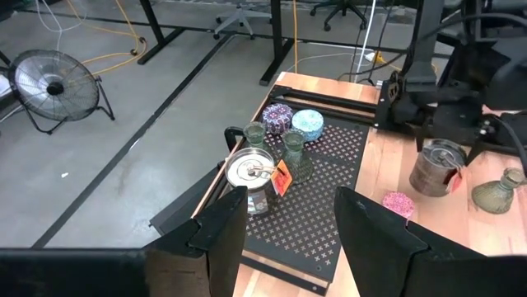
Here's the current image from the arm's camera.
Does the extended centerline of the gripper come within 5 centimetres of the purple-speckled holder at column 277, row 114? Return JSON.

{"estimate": false}

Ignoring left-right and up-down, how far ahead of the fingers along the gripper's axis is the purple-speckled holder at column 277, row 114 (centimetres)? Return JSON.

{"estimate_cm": 44.2}

